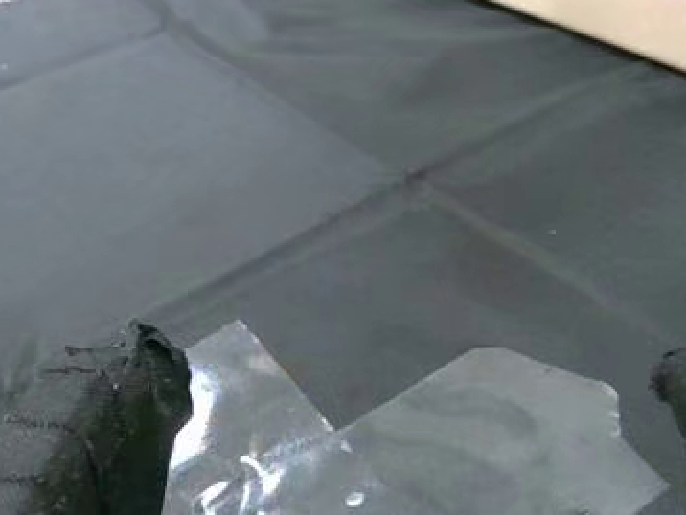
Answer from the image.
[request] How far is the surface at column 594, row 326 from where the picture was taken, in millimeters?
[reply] 198 mm
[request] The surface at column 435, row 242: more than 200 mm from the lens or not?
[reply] yes
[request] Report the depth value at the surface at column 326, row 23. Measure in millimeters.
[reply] 372 mm
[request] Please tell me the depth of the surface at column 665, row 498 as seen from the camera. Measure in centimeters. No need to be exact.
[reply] 15 cm
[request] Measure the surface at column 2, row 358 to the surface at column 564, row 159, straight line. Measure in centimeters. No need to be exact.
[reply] 19 cm
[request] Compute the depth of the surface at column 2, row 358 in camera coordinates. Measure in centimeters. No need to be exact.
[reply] 23 cm
